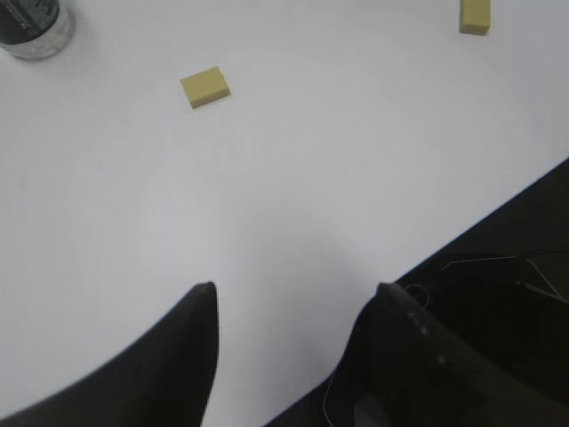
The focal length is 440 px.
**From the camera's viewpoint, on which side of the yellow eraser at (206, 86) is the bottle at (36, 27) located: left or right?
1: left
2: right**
1

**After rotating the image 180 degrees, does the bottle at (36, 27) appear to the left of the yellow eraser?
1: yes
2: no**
2

